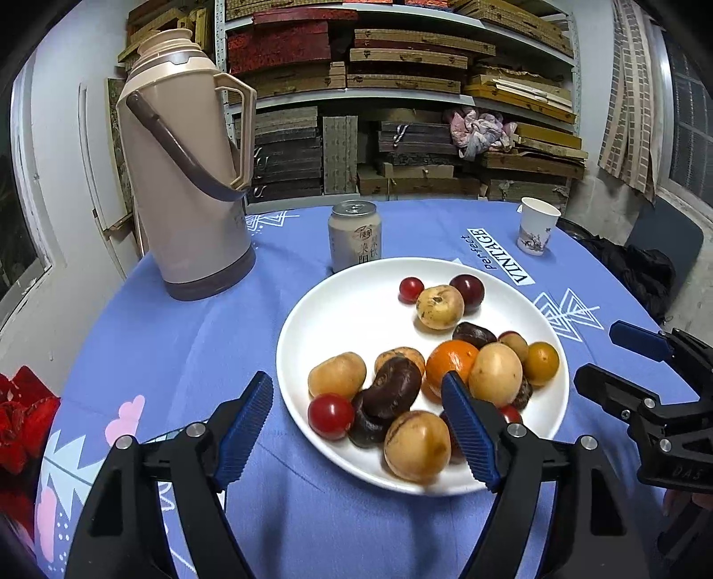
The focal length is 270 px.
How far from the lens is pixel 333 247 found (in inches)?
12.85

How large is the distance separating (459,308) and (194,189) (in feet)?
1.032

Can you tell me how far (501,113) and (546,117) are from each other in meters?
0.276

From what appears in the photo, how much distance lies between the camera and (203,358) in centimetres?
25.3

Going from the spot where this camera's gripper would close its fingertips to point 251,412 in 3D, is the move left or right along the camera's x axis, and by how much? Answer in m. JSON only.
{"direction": "left", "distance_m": 0.039}

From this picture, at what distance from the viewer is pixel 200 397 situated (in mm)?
216

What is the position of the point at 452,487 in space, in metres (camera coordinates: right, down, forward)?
(0.055, 0.106, 0.125)

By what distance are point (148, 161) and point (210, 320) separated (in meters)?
0.212

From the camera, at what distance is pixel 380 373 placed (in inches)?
6.91

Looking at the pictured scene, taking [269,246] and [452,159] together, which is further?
[452,159]

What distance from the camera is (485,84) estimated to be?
2.861 feet

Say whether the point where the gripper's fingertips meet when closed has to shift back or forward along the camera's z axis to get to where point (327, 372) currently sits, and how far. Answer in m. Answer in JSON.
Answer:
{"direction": "forward", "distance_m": 0.052}

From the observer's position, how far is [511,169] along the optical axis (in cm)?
106.5

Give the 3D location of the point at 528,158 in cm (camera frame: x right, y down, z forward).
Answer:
(84.8, -72.0, 102.7)

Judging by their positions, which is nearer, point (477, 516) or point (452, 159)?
point (477, 516)

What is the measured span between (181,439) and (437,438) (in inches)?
4.86

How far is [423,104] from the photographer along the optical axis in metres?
1.056

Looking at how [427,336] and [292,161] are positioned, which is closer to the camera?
[427,336]

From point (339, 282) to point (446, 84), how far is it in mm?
1223

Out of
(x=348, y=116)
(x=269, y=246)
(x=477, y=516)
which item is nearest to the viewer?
(x=477, y=516)

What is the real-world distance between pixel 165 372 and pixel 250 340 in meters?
0.105

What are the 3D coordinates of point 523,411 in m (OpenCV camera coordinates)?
(0.137, 0.090, 0.185)

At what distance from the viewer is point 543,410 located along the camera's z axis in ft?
0.562

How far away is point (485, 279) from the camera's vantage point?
0.290 m

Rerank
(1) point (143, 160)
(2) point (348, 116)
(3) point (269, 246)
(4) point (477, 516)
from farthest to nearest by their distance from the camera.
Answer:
1. (2) point (348, 116)
2. (3) point (269, 246)
3. (1) point (143, 160)
4. (4) point (477, 516)

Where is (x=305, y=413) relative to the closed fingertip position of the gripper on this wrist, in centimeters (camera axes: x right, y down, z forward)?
(-3.5, 4.1, 4.6)

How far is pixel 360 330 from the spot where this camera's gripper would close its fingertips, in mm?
139
